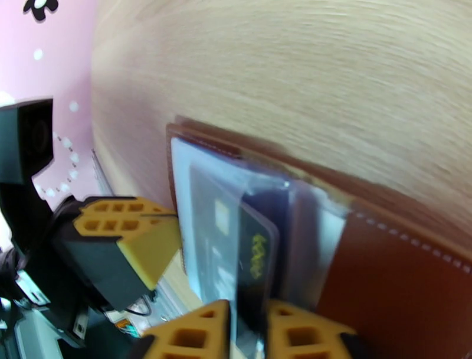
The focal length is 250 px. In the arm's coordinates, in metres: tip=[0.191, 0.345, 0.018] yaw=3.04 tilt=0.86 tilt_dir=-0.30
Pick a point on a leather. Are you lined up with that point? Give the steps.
Leather: at (397, 286)
Going straight down, the gripper lands at: (252, 309)
Gap right in the picture ≈ 0.046 m
Gap up in the picture ≈ 0.032 m
Picture right, in the arm's axes = (cos(yaw), sin(yaw)) = (cos(3.04), sin(3.04)) = (-0.995, 0.101)
Picture up, in the arm's axes = (-sin(yaw), cos(yaw)) = (-0.101, -0.995)
Move = gap right · picture right + gap up · picture up = 0.046 · (-0.995, 0.101) + 0.032 · (-0.101, -0.995) = (-0.049, -0.027) m
Target = tip + move = (0.191, 0.345) + (-0.049, -0.027) = (0.142, 0.318) m
Distance to move = √((-0.049)² + (-0.027)²) = 0.056 m
Lined up (within 0.02 m)? 0.056 ≥ 0.02, so no
